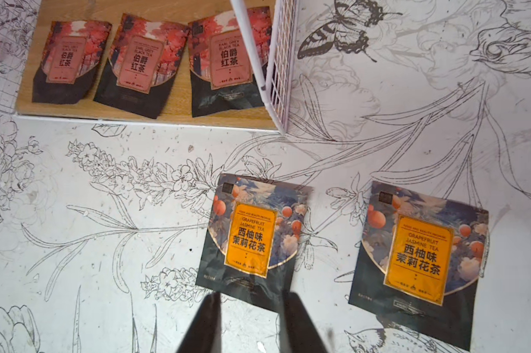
I need the offset from my fingertips to the top-board tea bag at 76,40 along my own left/right, up/down and forward/back axes.
Options: 7.2 inches left, 1.7 inches down and 10.1 inches forward | 7.2 inches right, 1.7 inches up and 10.1 inches forward | 7.2 inches left, 1.7 inches up and 10.1 inches forward | 7.2 inches right, 1.7 inches down and 10.1 inches forward
Answer: 7.2 inches left, 1.7 inches up and 10.1 inches forward
